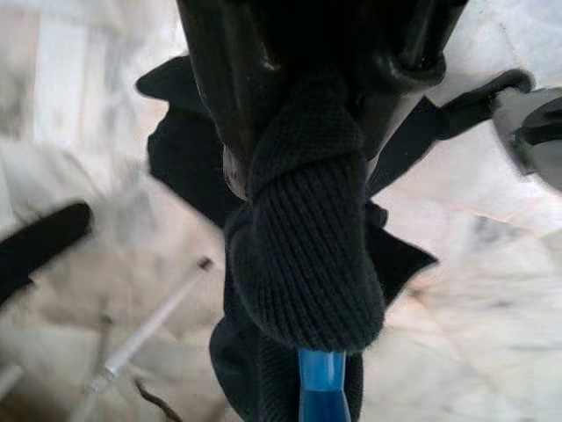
Is the gap between the camera and the spot at pixel (x=85, y=224) smaller than 20 in? Yes or no?
Answer: No
Give me the difference in range between the spot at pixel (x=438, y=285) and the spot at pixel (x=525, y=130), the first being farther. I need it in inches.
Answer: 19.4 in
Say the depth of the spot at pixel (x=414, y=311). I need it in inches.
Answer: 36.0 in
The spot at pixel (x=452, y=95) — depth? I need it in inches.
Answer: 26.2 in
How far is the spot at pixel (x=435, y=370) from where the picture was taken? I need it in inches.
Answer: 39.3 in
Estimate the distance between the camera and the spot at pixel (x=274, y=246). I need it in inches.
Answer: 2.2 in
Find the distance between the spot at pixel (x=438, y=285) and the spot at pixel (x=452, y=95). I need it in inches.
Answer: 18.1 in
